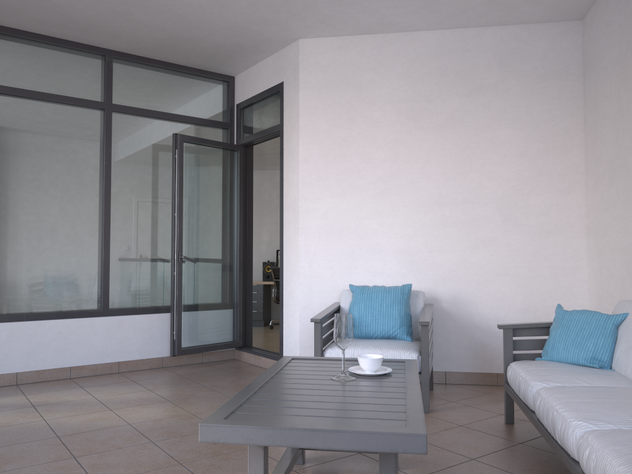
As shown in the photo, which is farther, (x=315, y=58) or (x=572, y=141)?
(x=315, y=58)

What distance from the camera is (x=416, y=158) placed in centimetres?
452

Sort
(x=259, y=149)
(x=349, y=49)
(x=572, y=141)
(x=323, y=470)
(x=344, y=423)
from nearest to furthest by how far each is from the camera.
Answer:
1. (x=344, y=423)
2. (x=323, y=470)
3. (x=572, y=141)
4. (x=349, y=49)
5. (x=259, y=149)

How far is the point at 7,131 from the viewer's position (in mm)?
4460

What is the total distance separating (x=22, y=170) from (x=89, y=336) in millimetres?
1499

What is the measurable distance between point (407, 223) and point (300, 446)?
9.95 feet

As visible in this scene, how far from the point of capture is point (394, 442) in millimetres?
1636

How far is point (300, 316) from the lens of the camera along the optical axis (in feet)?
15.1

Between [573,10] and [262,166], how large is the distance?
5.91m

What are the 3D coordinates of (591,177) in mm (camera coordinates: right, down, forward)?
(2098, -454, 4168)

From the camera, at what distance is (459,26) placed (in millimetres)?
4462

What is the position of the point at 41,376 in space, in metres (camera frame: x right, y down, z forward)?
(-2.25, 1.14, 4.48)

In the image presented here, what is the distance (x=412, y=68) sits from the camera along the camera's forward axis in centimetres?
455

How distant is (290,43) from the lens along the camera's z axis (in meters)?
4.81

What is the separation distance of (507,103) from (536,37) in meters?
0.58

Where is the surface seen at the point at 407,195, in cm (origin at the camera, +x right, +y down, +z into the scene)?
(76, -34, 451)

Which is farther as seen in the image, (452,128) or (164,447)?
(452,128)

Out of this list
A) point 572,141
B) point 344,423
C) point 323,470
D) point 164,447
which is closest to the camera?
point 344,423

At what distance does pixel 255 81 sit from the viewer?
5.32 m

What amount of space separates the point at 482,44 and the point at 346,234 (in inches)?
75.2

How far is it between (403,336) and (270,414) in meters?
2.23

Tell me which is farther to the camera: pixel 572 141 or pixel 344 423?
pixel 572 141

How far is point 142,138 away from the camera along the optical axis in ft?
16.8
